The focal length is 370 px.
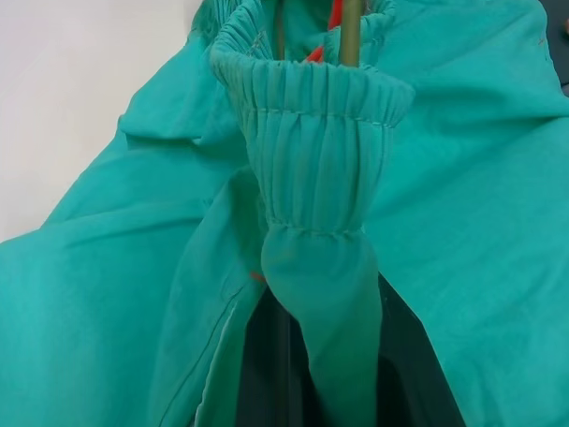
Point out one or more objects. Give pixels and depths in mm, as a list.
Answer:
- waistband [311, 154]: 59 mm

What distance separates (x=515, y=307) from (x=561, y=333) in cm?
1.5

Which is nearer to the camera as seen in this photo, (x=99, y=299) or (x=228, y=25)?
(x=228, y=25)

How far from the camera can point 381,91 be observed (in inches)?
2.24

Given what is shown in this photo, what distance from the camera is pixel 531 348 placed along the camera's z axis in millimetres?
106

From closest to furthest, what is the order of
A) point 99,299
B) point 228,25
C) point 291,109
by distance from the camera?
1. point 291,109
2. point 228,25
3. point 99,299

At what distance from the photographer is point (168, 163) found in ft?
0.473

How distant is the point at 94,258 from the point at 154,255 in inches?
0.83

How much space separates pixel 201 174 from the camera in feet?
0.459

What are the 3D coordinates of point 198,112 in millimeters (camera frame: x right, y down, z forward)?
(-33, -39, 143)

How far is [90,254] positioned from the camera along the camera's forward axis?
5.00 inches

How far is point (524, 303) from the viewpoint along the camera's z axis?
11.1 centimetres

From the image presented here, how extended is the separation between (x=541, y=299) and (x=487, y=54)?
9.2cm

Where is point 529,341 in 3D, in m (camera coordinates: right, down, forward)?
(0.072, 0.038, 0.106)

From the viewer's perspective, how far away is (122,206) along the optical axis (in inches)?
5.37

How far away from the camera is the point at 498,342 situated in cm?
10.6

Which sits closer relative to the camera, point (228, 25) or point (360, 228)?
point (360, 228)

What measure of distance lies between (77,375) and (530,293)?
0.468 ft
